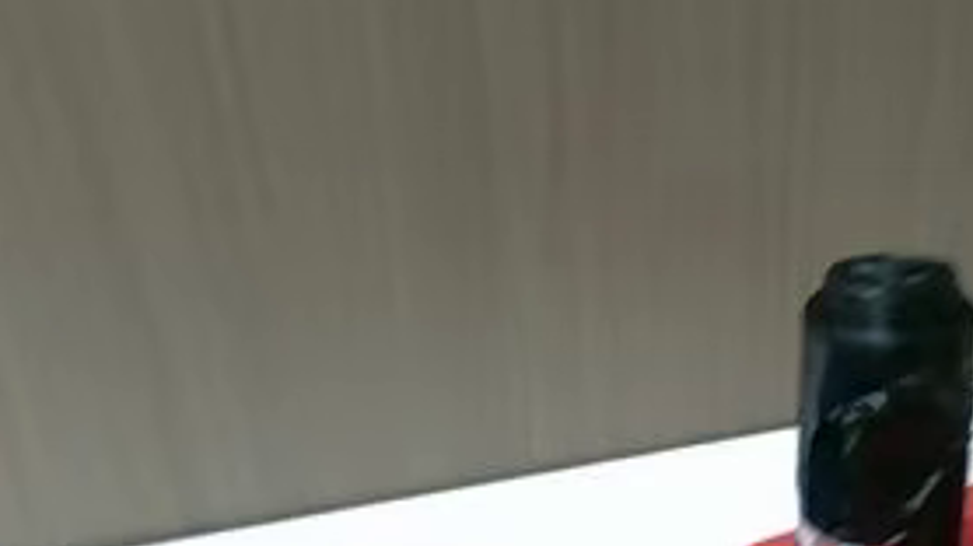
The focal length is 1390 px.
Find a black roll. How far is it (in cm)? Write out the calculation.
Pixel: (890, 320)
Endpoints: (804, 508), (961, 517)
Size in pixels = sqrt((961 - 804)**2 + (517 - 508)**2) = 157 px
True size ~ 3.9 cm
Depth = focal length * true size / size in pixels = 1390 * 3.9 / 157 = 34.5 cm
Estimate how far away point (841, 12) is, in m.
0.495
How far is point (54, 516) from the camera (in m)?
0.530
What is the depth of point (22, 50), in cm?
44.1
